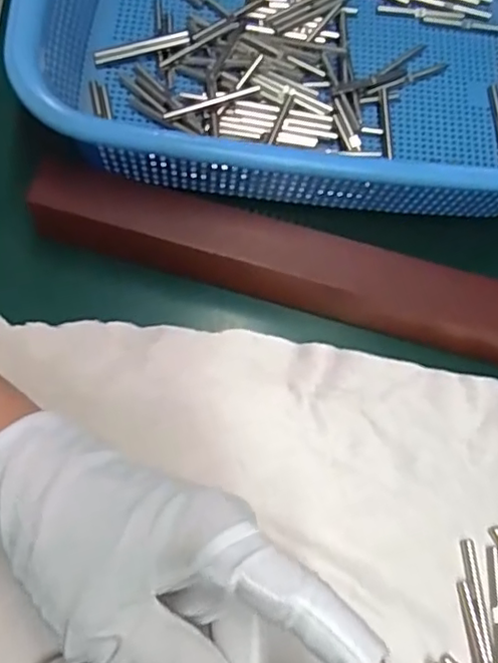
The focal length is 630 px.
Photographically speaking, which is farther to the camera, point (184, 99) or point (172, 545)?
point (184, 99)

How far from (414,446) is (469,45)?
9.52 inches

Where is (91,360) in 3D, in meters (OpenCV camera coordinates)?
(-0.074, 0.013, 0.297)

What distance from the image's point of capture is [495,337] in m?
0.297

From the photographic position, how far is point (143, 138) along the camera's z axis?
25.0 centimetres

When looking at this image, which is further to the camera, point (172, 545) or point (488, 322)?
point (488, 322)

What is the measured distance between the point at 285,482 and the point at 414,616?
76mm

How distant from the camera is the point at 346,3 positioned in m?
0.364

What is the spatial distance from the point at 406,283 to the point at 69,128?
161 millimetres

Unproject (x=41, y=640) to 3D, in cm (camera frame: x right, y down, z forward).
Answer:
(-8.3, 12.2, 26.2)

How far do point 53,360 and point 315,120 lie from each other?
7.30 inches

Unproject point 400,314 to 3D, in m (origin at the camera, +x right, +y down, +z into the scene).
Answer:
(0.072, -0.009, 0.297)

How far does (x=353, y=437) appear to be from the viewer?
29.8cm

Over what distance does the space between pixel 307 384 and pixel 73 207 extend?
13.6cm

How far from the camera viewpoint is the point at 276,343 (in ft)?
1.000

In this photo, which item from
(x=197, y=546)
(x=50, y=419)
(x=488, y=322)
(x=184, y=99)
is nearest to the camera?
(x=197, y=546)

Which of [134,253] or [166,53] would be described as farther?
[166,53]

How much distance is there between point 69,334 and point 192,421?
0.072 m

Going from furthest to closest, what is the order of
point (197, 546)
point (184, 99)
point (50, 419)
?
point (184, 99), point (50, 419), point (197, 546)

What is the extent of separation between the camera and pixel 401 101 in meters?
0.351

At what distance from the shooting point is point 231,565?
188mm

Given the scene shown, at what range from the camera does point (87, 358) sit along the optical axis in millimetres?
298

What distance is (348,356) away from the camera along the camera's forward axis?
0.307 m
